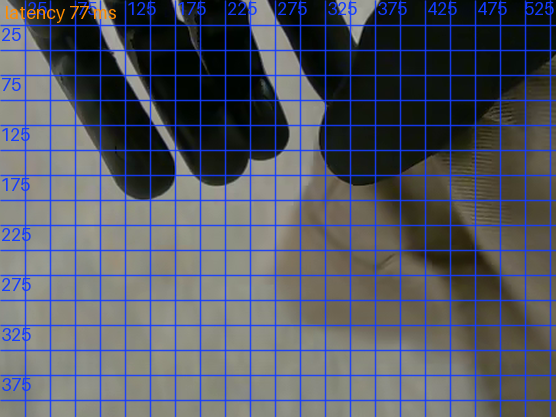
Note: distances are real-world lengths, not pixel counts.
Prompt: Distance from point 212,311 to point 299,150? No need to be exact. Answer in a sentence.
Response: Going straight from point 299,150 to point 212,311 covers 211 millimetres.

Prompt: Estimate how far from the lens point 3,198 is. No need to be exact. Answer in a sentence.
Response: The picture puts point 3,198 at a depth of 564 millimetres.

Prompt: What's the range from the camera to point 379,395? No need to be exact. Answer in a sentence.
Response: Relative to the camera, point 379,395 sits at a depth of 521 millimetres.

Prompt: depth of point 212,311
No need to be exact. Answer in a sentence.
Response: The distance from the camera to point 212,311 is 539 millimetres.

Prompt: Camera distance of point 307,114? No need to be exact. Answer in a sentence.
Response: Relative to the camera, point 307,114 sits at a depth of 591 millimetres.

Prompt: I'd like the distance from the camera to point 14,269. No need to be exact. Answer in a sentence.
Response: Point 14,269 has a depth from the camera of 547 millimetres.

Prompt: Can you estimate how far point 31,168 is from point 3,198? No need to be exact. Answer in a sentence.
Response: Point 3,198 and point 31,168 sit about 47 millimetres from each other.

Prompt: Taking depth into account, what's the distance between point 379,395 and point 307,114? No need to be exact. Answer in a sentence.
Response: The Euclidean distance from point 379,395 to point 307,114 measures 328 millimetres.

